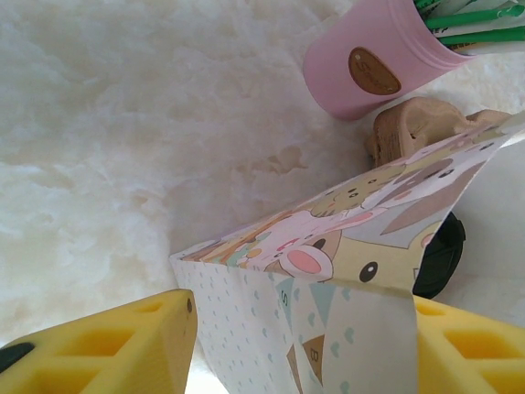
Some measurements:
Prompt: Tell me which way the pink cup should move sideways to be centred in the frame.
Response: Left.

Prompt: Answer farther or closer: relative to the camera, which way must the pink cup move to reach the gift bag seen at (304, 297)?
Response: Closer.

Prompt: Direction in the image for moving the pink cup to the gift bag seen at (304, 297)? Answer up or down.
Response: Down.

